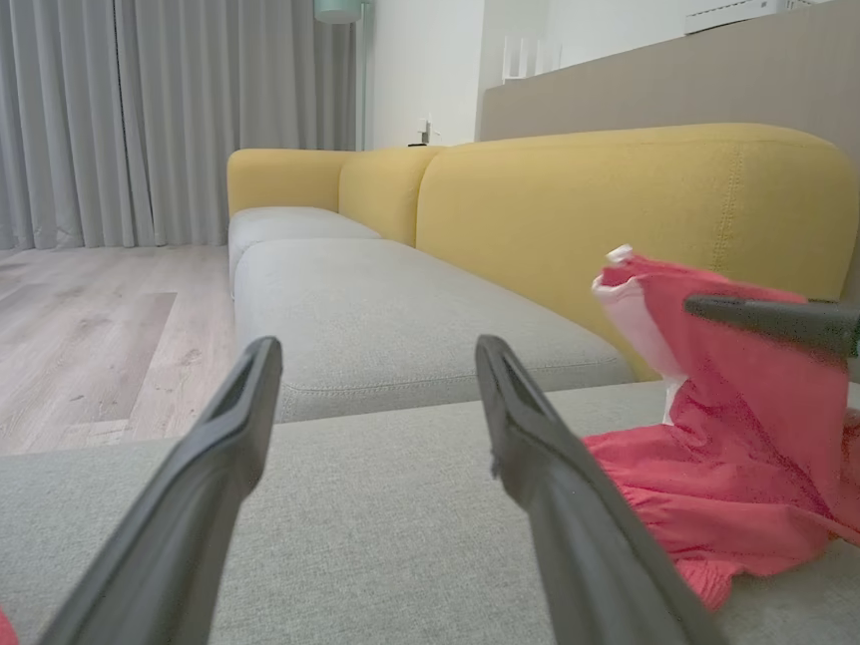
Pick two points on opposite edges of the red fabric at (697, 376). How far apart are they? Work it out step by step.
True size ≈ 19.5 cm
Edges: (621, 263), (818, 556)
Apparent size = √((818 − 621)² + (556 − 263)²) = 353 px
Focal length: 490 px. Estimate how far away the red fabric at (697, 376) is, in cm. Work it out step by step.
Distance from the camera = focal length × true size ÷ apparent size = 490 × 19.5 ÷ 353 = 27.1 cm
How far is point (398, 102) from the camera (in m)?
2.70
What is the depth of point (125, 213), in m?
3.33
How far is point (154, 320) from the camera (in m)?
1.87
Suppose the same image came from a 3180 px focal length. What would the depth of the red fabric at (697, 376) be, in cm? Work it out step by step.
Distance from the camera = focal length × true size ÷ apparent size = 3180 × 19.5 ÷ 353 = 175.7 cm
